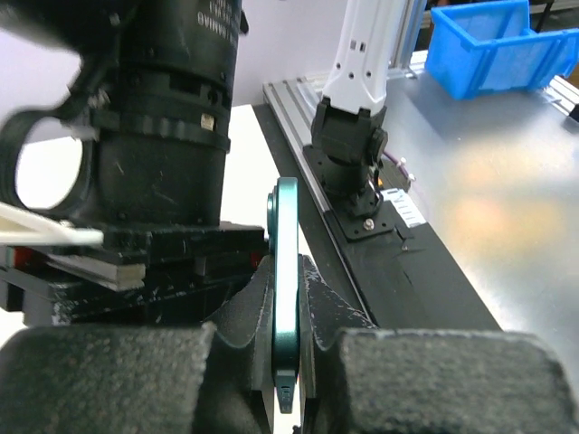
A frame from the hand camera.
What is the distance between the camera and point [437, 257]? Approximately 45.1 centimetres.
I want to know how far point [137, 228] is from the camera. That's 11.0 centimetres.
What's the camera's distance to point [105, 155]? Looks like 12.5 centimetres.
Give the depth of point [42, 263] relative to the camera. Its depth is about 11.1 centimetres.
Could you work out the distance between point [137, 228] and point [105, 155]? I get 3.5 centimetres.
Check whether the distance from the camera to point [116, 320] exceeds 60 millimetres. yes
